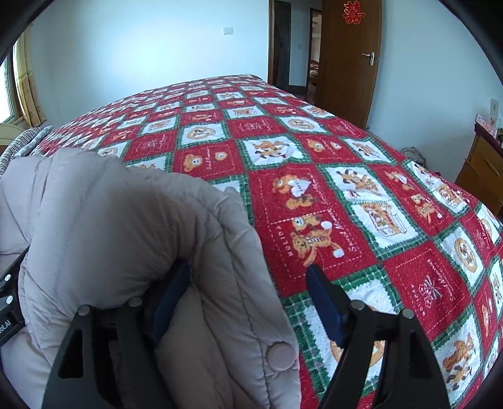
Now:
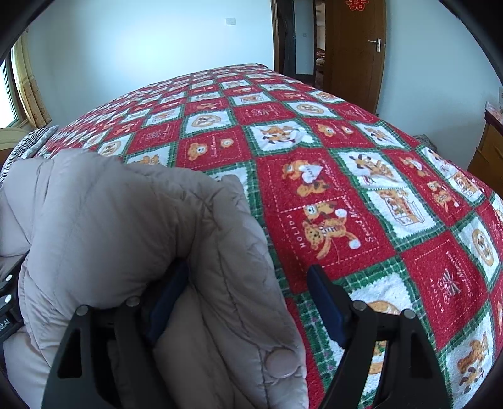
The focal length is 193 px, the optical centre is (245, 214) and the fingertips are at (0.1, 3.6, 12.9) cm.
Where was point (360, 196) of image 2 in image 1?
[344, 209]
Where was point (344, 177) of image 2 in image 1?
[330, 192]
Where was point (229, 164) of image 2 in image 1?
[223, 176]
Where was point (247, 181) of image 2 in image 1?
[240, 194]
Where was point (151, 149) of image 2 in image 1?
[147, 158]
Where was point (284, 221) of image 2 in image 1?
[274, 232]
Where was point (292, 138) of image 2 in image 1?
[282, 154]
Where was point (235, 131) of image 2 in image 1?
[229, 145]
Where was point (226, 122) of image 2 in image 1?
[220, 135]
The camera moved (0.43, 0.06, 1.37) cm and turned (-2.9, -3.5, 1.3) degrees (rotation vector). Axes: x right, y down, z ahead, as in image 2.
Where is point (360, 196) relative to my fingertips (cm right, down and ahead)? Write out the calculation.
Match in image 1: (344, 209)
Lens distortion: too large to triangulate
Depth by eye ≈ 16.2 cm
Right of the camera ≈ 11.0 cm
Down from the camera ≈ -1.8 cm
Offset = (right, down, depth) − fingertips = (11.0, -1.8, 16.2) − (0.1, 3.6, 12.9) = (10.9, -5.4, 3.3) cm
Would the fingertips close on that exact spot? no
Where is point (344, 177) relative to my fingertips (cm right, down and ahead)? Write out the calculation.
Match in image 1: (330, 192)
Lens distortion: too large to triangulate
Depth by eye ≈ 18.0 cm
Right of the camera ≈ 10.3 cm
Down from the camera ≈ -3.9 cm
Offset = (right, down, depth) − fingertips = (10.3, -3.9, 18.0) − (0.1, 3.6, 12.9) = (10.2, -7.5, 5.1) cm
Would the fingertips close on that exact spot? no
